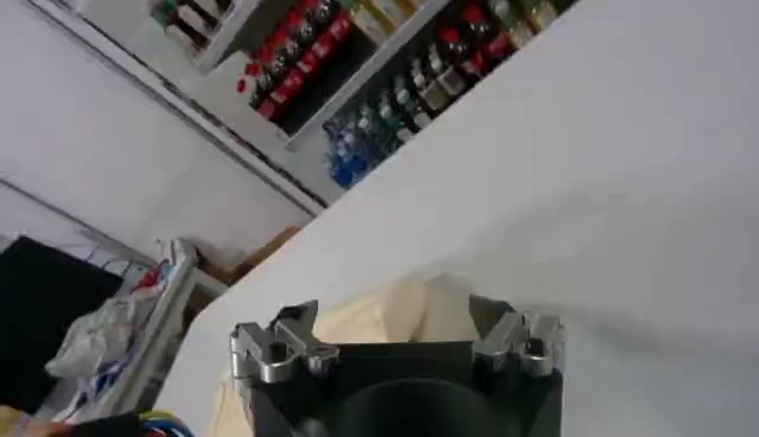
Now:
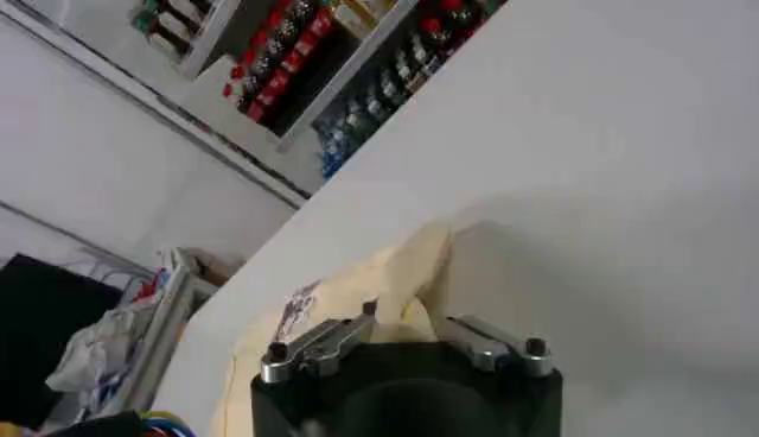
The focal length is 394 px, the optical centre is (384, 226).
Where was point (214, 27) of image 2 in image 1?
[232, 23]
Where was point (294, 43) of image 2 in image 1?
[311, 44]
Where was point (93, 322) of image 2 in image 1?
[93, 309]
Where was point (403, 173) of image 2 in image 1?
[428, 196]
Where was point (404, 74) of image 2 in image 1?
[419, 81]
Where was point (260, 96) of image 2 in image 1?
[273, 94]
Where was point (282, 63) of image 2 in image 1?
[298, 63]
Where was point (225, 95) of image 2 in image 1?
[239, 91]
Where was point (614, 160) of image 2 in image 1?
[650, 213]
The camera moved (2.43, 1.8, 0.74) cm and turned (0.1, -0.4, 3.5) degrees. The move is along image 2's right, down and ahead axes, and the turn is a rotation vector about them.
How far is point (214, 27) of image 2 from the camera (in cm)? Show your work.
In image 1: (232, 23)
Lens distortion: small
Corrected for the turn = (232, 23) rotated by (-0.1, 0.4, -3.5) degrees = (223, 34)
Shift in x = 223 − 214 = 9 px, too small to triangulate
Estimated depth ≈ 111.2 cm
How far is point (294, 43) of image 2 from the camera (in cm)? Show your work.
In image 1: (311, 44)
Lens distortion: small
Corrected for the turn = (311, 44) rotated by (-0.1, 0.4, -3.5) degrees = (303, 50)
Shift in x = 303 − 294 = 9 px, too small to triangulate
Estimated depth ≈ 114.5 cm
